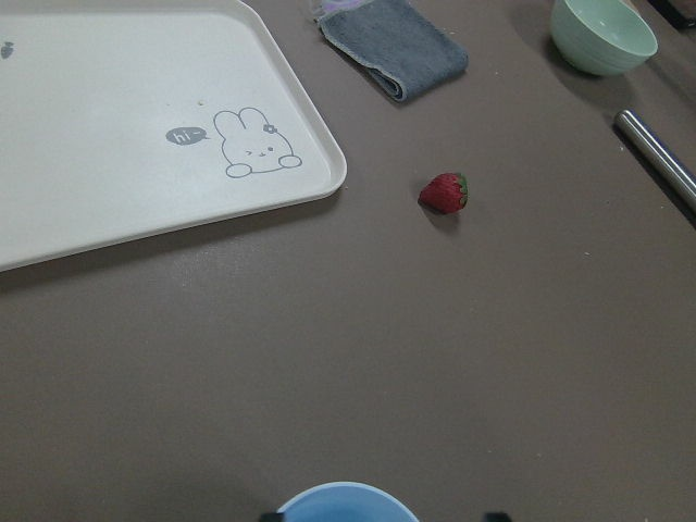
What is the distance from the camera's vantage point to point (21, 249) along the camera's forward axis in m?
0.277

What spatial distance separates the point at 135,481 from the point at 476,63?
1.643 feet

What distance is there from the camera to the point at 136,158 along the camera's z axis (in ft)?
1.095

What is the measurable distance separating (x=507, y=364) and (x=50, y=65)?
1.242ft

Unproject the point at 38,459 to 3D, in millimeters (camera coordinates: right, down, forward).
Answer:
(-143, 90, 232)

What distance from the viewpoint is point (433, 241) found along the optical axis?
1.266 feet

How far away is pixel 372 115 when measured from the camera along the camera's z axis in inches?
17.31

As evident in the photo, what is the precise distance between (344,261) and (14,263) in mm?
192

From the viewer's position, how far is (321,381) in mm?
298

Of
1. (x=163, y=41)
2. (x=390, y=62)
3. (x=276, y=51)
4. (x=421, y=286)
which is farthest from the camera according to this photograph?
(x=390, y=62)

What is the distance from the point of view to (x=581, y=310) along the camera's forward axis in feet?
1.317

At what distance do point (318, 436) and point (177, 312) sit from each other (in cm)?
10.6

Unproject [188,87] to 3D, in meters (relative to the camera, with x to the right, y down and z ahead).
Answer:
(-0.121, -0.133, 0.382)

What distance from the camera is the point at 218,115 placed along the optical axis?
1.237ft

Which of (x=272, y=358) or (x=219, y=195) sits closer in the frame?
(x=272, y=358)

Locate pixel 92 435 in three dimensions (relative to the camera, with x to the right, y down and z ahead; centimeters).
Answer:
(-12.4, 8.3, 24.4)

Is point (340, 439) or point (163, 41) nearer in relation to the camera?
point (340, 439)

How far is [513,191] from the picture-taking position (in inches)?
17.75

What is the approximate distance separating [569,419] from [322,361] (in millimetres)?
177

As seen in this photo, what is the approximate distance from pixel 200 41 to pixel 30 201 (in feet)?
0.652

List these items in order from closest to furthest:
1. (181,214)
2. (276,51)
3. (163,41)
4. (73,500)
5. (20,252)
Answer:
(73,500) → (20,252) → (181,214) → (163,41) → (276,51)

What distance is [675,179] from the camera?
53.2 centimetres

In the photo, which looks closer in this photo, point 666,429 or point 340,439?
point 340,439
